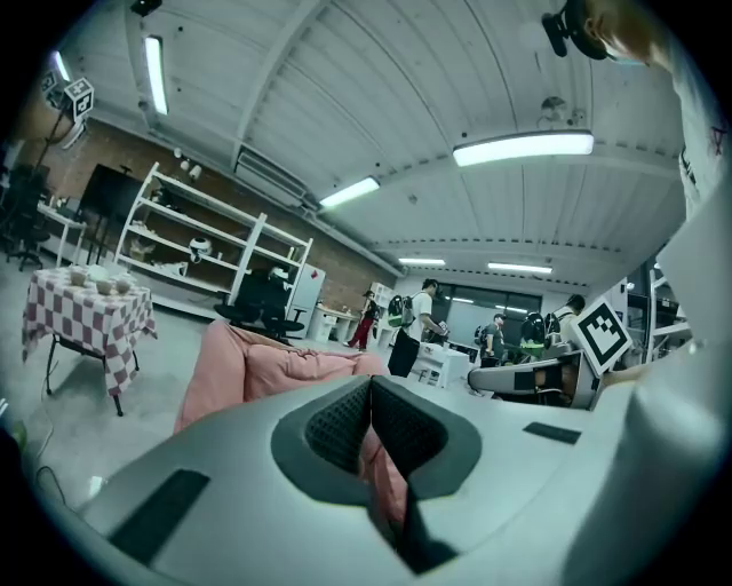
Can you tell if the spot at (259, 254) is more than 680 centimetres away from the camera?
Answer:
nope
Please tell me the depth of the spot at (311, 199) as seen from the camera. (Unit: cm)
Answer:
Looks like 322.2 centimetres.
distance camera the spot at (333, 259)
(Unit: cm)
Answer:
The spot at (333, 259) sits about 432.9 centimetres away.
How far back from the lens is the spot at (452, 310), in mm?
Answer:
About 4825 millimetres.
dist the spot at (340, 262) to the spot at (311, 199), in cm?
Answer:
Straight line: 174.5 centimetres.
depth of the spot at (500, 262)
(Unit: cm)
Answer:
292.6 centimetres, roughly.
